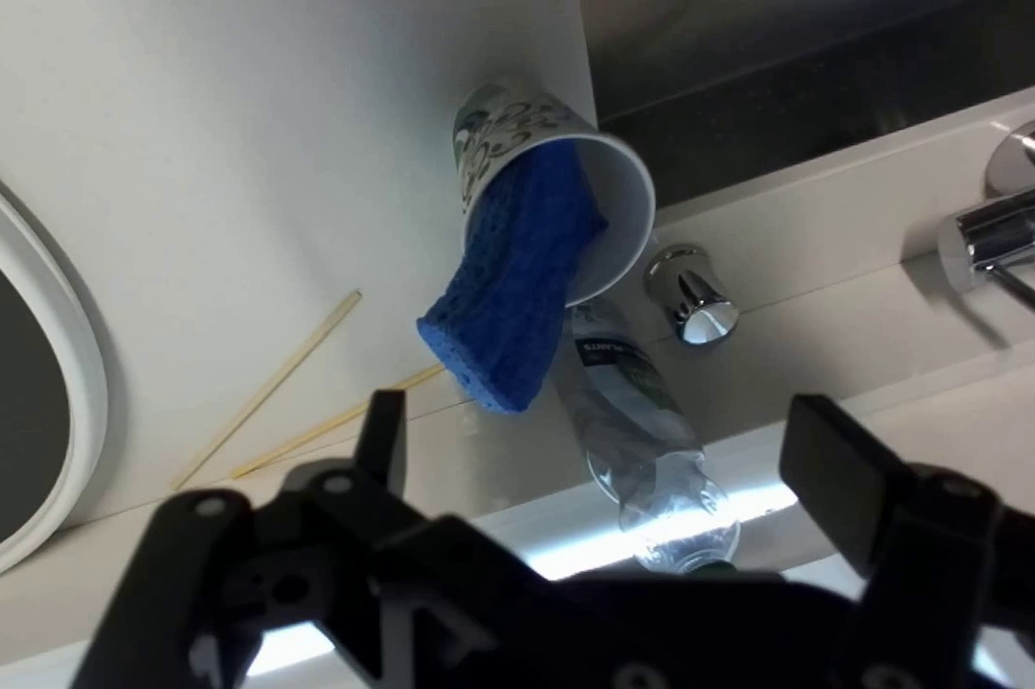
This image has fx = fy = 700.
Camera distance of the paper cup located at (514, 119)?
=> 31.6cm.
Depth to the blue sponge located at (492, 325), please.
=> 28.3cm.
